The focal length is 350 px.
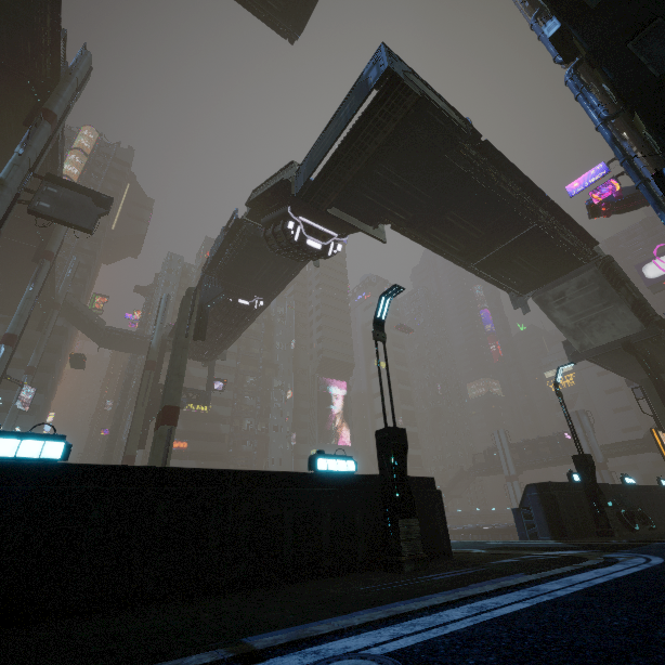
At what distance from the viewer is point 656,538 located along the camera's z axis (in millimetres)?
11278

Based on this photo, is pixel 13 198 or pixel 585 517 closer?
pixel 585 517

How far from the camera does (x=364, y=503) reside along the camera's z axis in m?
8.10

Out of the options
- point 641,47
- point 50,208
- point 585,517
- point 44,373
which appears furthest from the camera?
point 44,373

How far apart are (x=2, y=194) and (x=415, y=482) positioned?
24.9 m

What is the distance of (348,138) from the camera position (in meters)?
12.9

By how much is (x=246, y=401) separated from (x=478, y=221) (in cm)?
5681

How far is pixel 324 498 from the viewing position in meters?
7.58

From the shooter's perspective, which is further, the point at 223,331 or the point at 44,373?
the point at 44,373

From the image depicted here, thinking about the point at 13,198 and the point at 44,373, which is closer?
the point at 13,198

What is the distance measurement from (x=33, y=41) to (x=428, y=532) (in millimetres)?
35073

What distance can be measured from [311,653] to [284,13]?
2955cm

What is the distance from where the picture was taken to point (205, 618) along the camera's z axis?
434 cm

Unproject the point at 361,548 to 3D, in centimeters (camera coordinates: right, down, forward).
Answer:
(63, 472, 758)

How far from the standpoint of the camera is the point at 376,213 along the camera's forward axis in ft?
55.3

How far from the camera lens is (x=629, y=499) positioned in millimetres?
16689

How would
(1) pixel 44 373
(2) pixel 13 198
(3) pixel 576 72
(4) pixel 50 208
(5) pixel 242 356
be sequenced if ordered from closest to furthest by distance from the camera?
1. (3) pixel 576 72
2. (2) pixel 13 198
3. (4) pixel 50 208
4. (1) pixel 44 373
5. (5) pixel 242 356

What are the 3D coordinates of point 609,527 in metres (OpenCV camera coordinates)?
(10.45, 7.36, 12.93)

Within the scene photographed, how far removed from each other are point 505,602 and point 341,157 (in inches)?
548

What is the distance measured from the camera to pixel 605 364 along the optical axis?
27456 mm

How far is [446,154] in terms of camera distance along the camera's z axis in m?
15.3

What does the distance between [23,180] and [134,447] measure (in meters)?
21.6

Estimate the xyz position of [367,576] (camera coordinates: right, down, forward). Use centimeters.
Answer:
(71, 487, 693)
